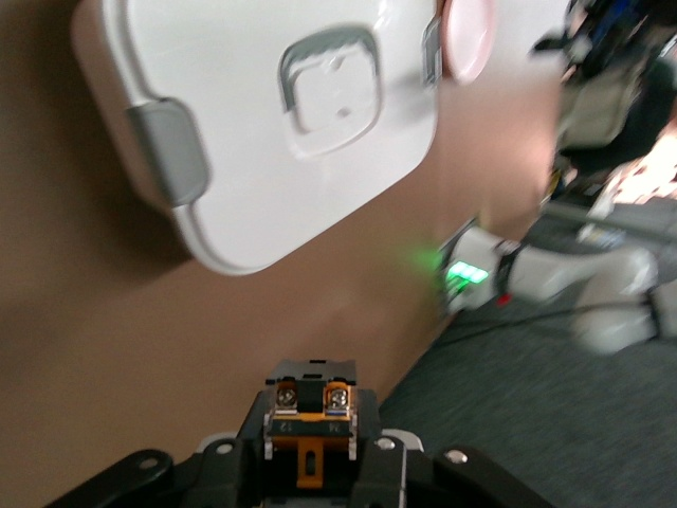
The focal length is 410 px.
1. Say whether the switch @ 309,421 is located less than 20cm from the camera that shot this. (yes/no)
Yes
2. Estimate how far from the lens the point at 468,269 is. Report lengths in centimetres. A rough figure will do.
95cm.
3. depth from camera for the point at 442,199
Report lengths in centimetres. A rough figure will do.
Its depth is about 89cm.
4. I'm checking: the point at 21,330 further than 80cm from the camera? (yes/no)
No
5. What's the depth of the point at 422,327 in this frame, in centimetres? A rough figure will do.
I'd say 100cm.
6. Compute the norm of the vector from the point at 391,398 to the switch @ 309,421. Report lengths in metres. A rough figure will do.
The distance is about 0.93m.
